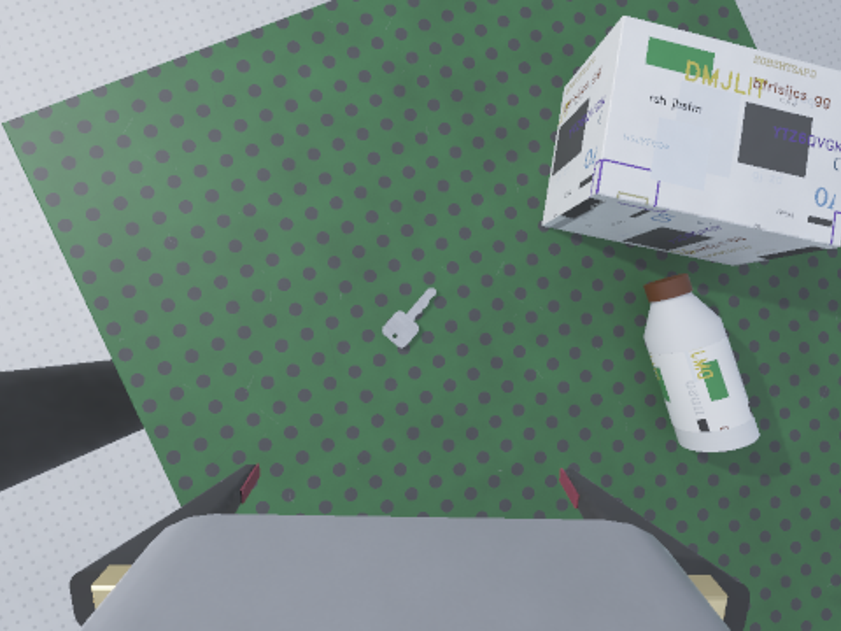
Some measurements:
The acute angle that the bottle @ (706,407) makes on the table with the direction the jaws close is 71 degrees.
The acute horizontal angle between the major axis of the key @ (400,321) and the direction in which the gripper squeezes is 50 degrees.
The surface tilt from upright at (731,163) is 90 degrees.
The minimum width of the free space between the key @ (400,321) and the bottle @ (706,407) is 16 centimetres.
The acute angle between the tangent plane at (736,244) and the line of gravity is 0 degrees.
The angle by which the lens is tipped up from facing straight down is 8 degrees.
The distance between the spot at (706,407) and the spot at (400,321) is 22 centimetres.
